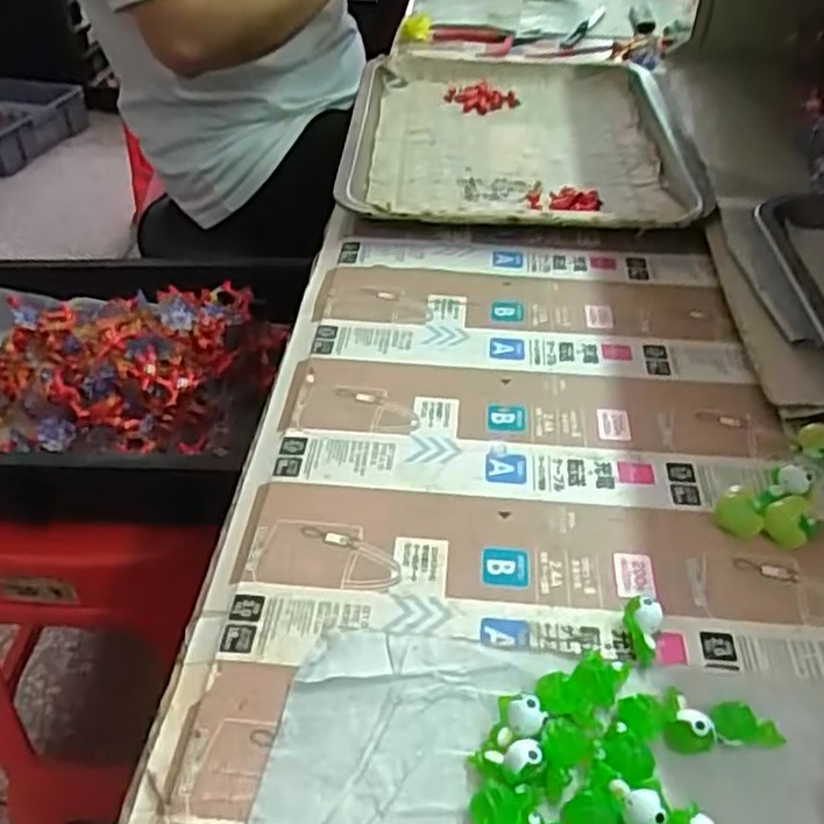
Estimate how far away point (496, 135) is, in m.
0.631
